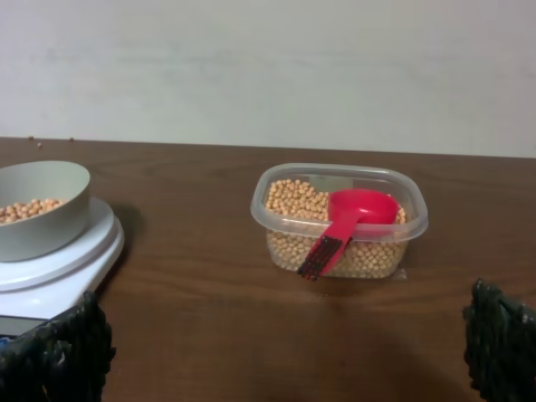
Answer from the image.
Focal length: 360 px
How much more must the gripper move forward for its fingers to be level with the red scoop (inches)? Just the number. 10.2
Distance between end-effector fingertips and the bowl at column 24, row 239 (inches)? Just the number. 11.1
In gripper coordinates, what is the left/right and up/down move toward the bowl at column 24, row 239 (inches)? left 8.1 / down 3.1
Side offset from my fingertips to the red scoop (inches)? right 2.8
